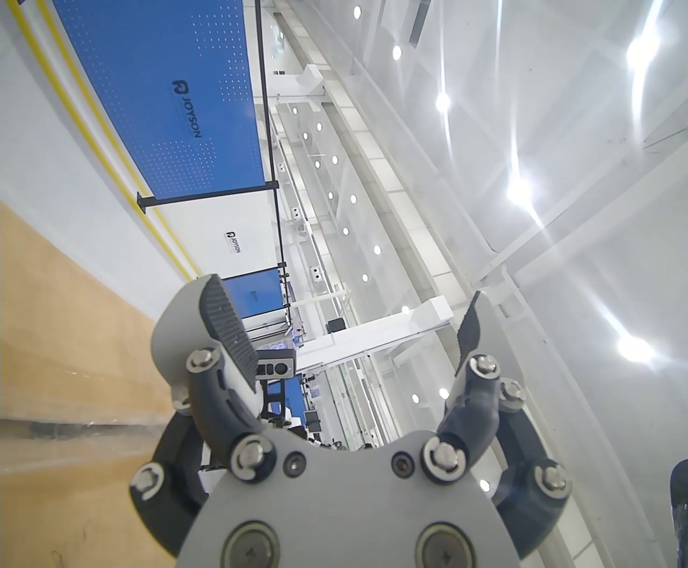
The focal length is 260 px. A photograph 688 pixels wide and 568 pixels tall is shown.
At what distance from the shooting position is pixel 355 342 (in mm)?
5831

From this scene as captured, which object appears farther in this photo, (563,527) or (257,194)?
(563,527)

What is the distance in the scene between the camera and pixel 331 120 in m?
8.027

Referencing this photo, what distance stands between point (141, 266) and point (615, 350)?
581.0cm

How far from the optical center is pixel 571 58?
9.221 ft

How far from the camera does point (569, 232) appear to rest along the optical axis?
3620 millimetres

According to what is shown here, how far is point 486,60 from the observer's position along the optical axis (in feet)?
12.321

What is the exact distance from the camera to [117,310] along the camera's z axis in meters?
0.227

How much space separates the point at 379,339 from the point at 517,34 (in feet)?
18.617

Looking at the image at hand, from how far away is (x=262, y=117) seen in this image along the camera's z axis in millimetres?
2067

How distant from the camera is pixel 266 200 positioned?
2.474 metres

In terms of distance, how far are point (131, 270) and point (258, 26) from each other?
185.4 centimetres

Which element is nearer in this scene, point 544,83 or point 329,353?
point 544,83

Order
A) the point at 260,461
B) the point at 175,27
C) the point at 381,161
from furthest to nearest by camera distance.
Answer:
the point at 381,161, the point at 175,27, the point at 260,461

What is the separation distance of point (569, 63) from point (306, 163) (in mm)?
7389

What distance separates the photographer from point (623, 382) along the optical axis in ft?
11.242

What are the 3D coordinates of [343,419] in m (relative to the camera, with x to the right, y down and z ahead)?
(-0.200, 3.772, 7.093)

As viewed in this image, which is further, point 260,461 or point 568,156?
point 568,156

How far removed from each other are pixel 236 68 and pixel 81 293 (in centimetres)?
196.8

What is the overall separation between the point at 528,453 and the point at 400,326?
6112mm

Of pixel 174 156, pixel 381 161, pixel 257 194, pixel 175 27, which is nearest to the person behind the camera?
pixel 175 27

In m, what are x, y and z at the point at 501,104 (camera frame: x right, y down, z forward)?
(2.331, -2.798, 3.832)

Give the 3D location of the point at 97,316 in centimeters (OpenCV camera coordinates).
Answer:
(-20.5, 2.6, 19.7)
